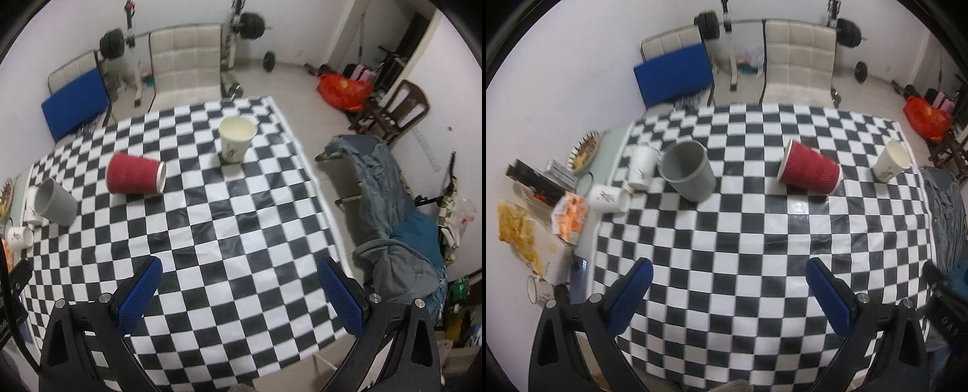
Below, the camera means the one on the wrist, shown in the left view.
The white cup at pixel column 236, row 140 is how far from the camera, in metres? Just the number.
0.344
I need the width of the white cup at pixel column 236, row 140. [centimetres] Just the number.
7.1
